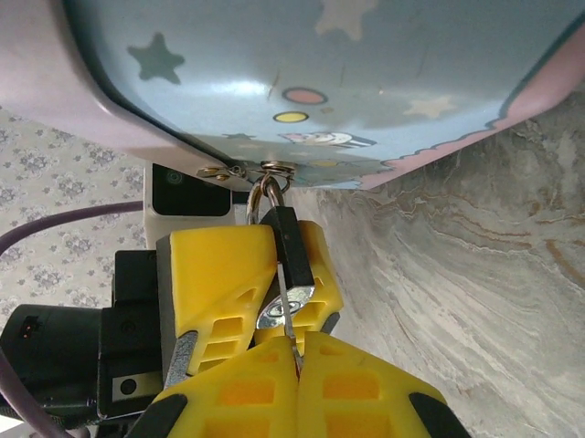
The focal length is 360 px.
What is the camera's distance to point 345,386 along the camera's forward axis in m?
0.072

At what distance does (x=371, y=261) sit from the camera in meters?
0.262

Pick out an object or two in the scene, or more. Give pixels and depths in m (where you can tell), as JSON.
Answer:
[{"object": "thin silver key", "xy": [284, 298], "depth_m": 0.095}, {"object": "tiny padlock", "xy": [285, 240], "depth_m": 0.100}, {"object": "marbled table", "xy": [474, 274], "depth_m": 0.143}, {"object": "pale blue cartoon tin", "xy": [366, 73]}, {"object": "small ring", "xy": [262, 181]}]

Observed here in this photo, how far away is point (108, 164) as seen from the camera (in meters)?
0.707

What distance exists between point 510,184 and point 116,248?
0.723m

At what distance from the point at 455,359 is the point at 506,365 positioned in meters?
0.036

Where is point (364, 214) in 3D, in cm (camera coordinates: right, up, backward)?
(5.2, 0.3, -26.5)

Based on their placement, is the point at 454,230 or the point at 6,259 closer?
the point at 454,230

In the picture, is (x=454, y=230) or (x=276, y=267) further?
(x=454, y=230)

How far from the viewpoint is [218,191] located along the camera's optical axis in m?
0.174

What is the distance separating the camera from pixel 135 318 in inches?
5.58

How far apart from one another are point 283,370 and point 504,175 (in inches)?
3.91

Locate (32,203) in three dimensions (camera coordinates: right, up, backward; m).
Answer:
(-0.503, 0.028, -0.679)

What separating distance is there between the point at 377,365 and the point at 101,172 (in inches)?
29.80

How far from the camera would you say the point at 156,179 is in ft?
0.541

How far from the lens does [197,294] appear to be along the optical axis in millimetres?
93

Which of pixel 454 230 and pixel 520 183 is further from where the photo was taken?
pixel 454 230

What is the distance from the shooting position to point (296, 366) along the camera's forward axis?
0.243ft
